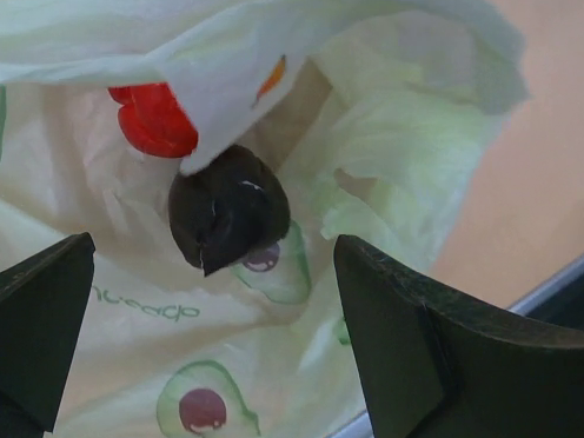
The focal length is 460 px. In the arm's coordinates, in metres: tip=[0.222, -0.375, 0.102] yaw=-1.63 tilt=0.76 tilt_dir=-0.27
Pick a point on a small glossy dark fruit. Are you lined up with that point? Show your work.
Small glossy dark fruit: at (229, 208)
Spot straight below the gripper: (199, 221)
Error right in the image ≈ 0.012 m
Error up in the image ≈ 0.005 m
Image right, in the arm's axes = (cos(yaw), sin(yaw)) = (cos(-1.63), sin(-1.63)) = (-0.059, -0.998)
Image up, in the arm's axes = (-sin(yaw), cos(yaw)) = (0.998, -0.059)
Move = error right × image right + error up × image up = 0.012 × (-0.059, -0.998) + 0.005 × (0.998, -0.059) = (0.004, -0.012) m
New position = tip + move = (0.222, -0.375) + (0.004, -0.012) = (0.226, -0.387) m
Length of the move = √(0.004² + (-0.012)²) = 0.013 m
Lined up (within 0.02 m)? 0.013 < 0.02, so yes
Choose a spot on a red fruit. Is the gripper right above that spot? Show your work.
Red fruit: at (152, 121)
Spot straight below the gripper: (199, 221)
Error right in the image ≈ -0.017 m
Error up in the image ≈ 0.039 m
Image right, in the arm's axes = (cos(yaw), sin(yaw)) = (cos(-1.63), sin(-1.63)) = (-0.059, -0.998)
Image up, in the arm's axes = (-sin(yaw), cos(yaw)) = (0.998, -0.059)
Move = error right × image right + error up × image up = -0.017 × (-0.059, -0.998) + 0.039 × (0.998, -0.059) = (0.040, 0.015) m
New position = tip + move = (0.222, -0.375) + (0.040, 0.015) = (0.262, -0.360) m
Length of the move = √(0.040² + 0.015²) = 0.043 m
Lined up (within 0.02 m)? 0.043 ≥ 0.02, so no
